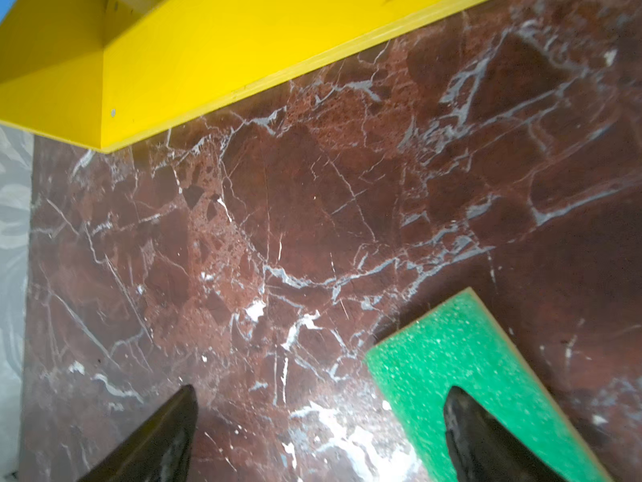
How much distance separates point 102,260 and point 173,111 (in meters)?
0.213

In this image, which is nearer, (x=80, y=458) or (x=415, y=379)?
(x=415, y=379)

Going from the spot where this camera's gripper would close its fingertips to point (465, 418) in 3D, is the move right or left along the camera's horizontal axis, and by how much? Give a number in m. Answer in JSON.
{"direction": "right", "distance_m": 0.044}

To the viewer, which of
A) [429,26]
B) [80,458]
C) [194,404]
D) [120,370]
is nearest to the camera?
[194,404]

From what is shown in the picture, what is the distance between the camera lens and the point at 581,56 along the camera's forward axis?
135 mm

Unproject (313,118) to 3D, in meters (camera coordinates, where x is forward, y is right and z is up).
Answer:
(0.208, -0.006, 0.087)

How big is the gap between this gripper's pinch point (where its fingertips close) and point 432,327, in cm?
7.6

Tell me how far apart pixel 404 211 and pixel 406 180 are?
18 mm

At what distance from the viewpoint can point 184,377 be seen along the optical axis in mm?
266

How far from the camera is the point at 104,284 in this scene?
1.141 ft

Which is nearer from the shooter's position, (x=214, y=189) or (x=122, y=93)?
(x=214, y=189)

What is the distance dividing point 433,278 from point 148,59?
360 mm

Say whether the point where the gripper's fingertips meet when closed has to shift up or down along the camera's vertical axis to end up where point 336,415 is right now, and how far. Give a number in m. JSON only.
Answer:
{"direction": "down", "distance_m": 0.062}

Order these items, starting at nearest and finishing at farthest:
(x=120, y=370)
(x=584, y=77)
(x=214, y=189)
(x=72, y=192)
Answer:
(x=584, y=77) → (x=214, y=189) → (x=120, y=370) → (x=72, y=192)

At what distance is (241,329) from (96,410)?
0.280 m

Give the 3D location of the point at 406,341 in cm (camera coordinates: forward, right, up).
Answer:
(14.9, 4.7, -5.2)

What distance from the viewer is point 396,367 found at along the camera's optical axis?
151mm

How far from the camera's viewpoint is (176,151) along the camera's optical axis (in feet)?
0.942

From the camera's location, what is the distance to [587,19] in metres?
0.135

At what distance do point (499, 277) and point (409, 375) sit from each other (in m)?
0.069

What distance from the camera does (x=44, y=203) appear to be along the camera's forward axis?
46.1 cm

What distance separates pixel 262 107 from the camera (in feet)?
0.764

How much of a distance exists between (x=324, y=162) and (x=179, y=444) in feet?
0.558

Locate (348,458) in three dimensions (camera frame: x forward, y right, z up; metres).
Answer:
(0.182, 0.019, -0.136)

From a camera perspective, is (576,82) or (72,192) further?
(72,192)

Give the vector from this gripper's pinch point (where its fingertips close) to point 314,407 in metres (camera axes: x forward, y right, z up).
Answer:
(0.101, -0.004, -0.061)

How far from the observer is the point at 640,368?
0.119 metres
